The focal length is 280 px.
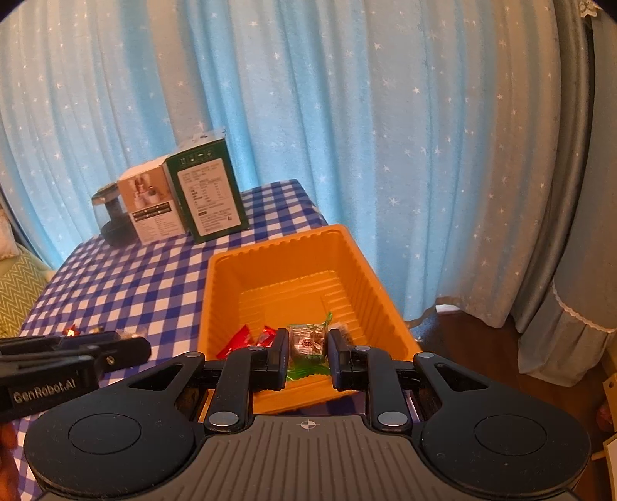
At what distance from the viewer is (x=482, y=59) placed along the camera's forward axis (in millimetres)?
582

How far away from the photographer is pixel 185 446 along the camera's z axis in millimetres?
45

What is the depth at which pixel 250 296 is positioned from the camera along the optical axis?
443 mm

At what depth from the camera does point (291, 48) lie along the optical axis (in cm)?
63.9

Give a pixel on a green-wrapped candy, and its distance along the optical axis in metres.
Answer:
(307, 343), 0.129 metres

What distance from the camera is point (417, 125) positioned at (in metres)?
0.713

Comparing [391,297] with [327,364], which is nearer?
[327,364]

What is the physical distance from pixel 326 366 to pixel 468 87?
921 millimetres

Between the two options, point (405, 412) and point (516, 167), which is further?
point (516, 167)

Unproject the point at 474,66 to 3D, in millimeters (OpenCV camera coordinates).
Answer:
(503, -604, 600)

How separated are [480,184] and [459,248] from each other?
28.5 centimetres

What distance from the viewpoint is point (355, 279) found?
0.373 meters

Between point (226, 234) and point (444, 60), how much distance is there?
2.520ft

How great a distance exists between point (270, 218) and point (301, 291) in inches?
10.19

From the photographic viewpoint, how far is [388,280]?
1.088 meters

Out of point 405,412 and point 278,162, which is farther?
point 278,162

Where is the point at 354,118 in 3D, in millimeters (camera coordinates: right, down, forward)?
(133, -424, 740)

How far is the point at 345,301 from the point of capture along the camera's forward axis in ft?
1.322
